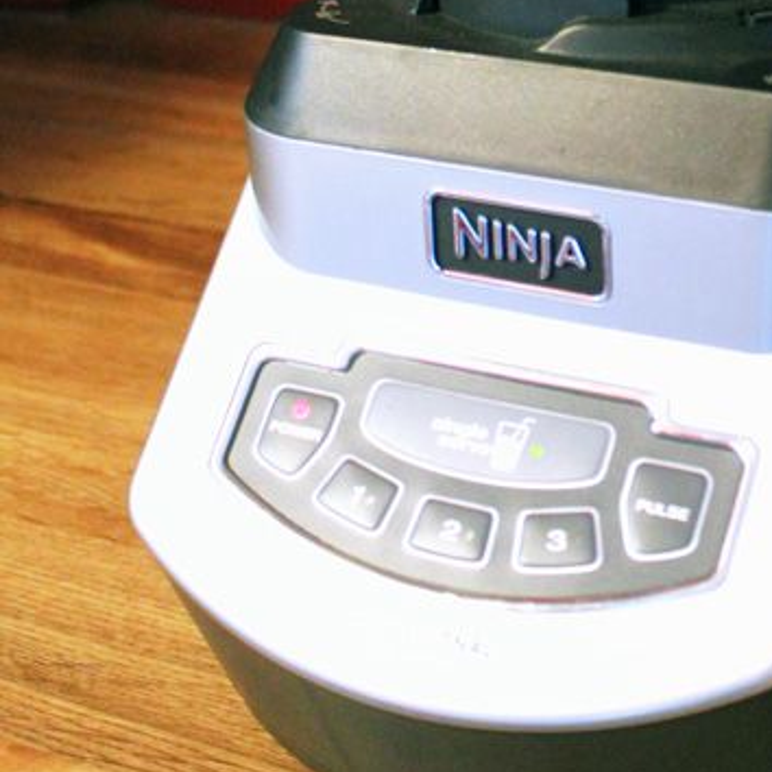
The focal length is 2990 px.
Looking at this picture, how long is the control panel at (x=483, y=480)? 4.5 inches
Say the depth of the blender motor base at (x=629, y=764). 26.0 inches
